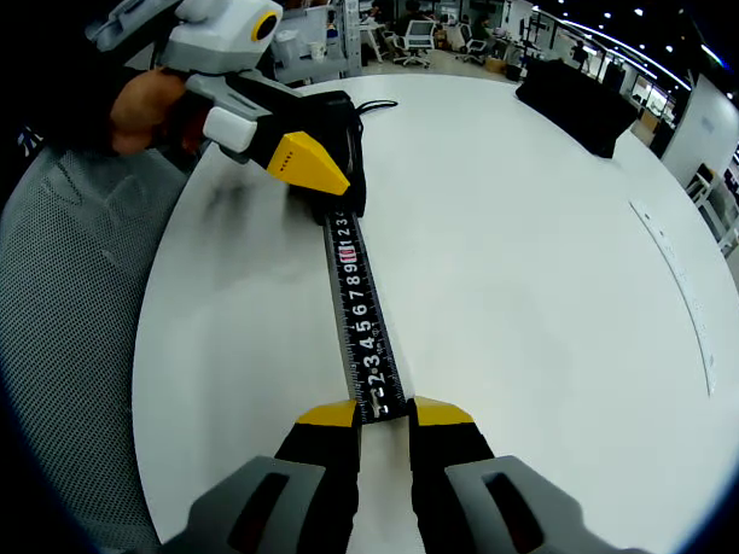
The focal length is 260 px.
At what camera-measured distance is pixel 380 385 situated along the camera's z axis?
11.4cm

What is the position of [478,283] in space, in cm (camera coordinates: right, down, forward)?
(7.2, 0.4, 15.8)

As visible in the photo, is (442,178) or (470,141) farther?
(470,141)

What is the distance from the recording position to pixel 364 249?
0.164 m

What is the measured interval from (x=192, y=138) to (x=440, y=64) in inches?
172.77

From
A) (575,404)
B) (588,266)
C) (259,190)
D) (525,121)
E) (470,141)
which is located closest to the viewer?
(575,404)

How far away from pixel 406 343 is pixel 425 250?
0.067m

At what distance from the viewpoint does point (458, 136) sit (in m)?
0.258

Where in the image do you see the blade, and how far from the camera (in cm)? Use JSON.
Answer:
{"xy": [361, 322], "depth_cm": 13.3}

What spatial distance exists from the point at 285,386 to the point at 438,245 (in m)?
0.136

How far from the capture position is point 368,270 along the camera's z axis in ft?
0.506

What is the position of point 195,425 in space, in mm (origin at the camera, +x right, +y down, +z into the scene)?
(-113, 95, 116)

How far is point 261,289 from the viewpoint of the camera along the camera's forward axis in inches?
6.50

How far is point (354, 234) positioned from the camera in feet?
0.556

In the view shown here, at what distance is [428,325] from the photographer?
146mm

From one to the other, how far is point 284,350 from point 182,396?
87 millimetres

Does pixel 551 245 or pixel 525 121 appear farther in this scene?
pixel 525 121

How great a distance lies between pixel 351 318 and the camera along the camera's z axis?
0.439ft
